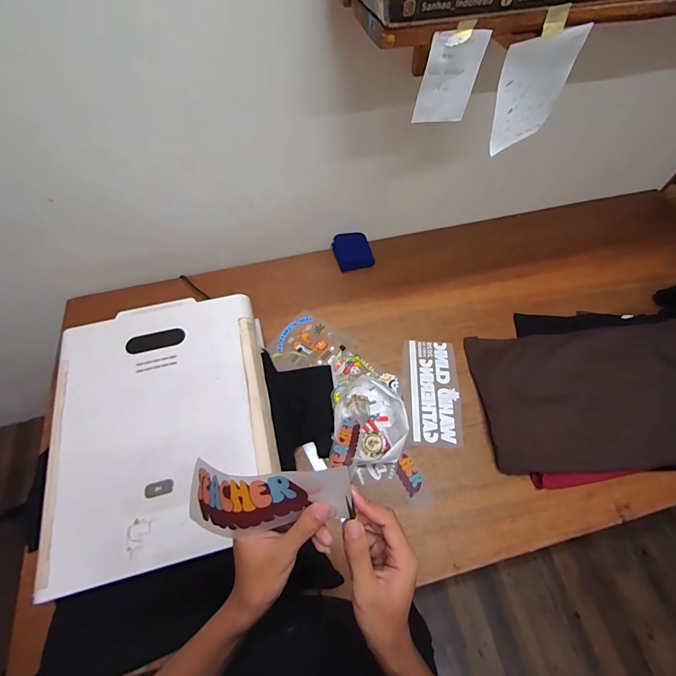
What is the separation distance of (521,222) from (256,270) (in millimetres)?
893

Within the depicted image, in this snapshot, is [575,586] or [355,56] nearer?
[355,56]

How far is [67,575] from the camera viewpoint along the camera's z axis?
56.2 cm

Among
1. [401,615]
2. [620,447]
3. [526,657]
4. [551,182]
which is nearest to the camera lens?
[401,615]

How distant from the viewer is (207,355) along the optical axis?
2.422 ft

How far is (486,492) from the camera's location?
77.5 centimetres

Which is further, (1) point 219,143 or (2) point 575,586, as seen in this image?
(2) point 575,586

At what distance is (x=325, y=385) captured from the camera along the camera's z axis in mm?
879

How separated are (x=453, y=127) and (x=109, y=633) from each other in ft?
4.274

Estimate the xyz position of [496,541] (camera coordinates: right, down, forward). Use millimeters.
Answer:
(330, 424, 728)

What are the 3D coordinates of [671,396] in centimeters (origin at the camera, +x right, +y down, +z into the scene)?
(71.4, 12.5, 74.9)

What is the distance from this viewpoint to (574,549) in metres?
1.406

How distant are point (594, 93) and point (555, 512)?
1049 millimetres

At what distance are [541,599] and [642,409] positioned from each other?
3.316 feet

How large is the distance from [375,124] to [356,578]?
95.5cm

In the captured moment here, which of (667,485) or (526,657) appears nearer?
(667,485)

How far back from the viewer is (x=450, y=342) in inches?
38.07

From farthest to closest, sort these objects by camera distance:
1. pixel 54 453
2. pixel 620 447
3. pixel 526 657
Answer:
pixel 526 657
pixel 620 447
pixel 54 453

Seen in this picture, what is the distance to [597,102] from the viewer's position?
93.9 centimetres

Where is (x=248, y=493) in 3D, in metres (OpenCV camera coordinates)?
(-0.081, 0.141, 0.318)

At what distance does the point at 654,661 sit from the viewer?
1.260m

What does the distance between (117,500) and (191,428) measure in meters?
0.162

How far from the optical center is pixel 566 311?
1.023m
